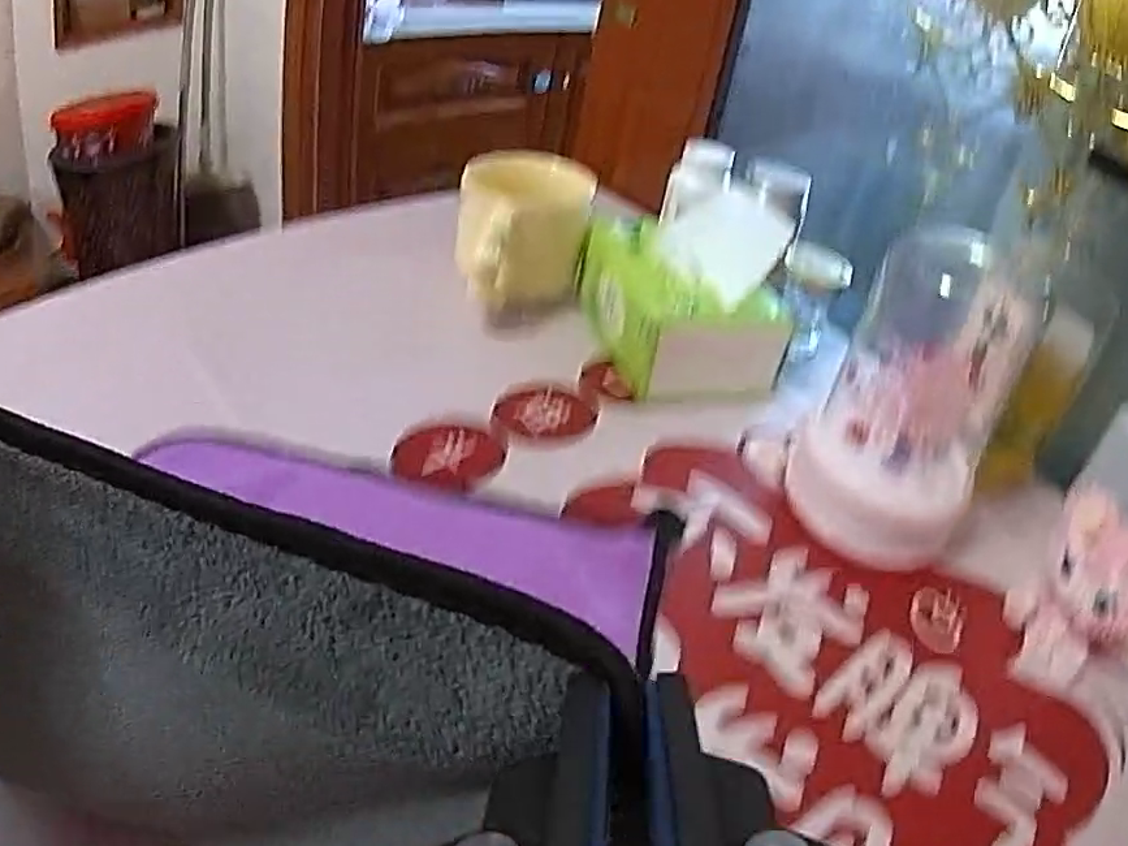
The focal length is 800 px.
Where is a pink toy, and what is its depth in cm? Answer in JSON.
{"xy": [1109, 581], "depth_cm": 36.4}
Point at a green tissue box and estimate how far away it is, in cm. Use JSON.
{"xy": [668, 335], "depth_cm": 46.3}
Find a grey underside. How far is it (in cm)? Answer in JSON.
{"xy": [125, 657], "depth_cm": 13.5}
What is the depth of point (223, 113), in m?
1.401
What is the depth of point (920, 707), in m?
0.358
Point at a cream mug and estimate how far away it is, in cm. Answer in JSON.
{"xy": [523, 228], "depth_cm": 49.6}
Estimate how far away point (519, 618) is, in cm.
12.0
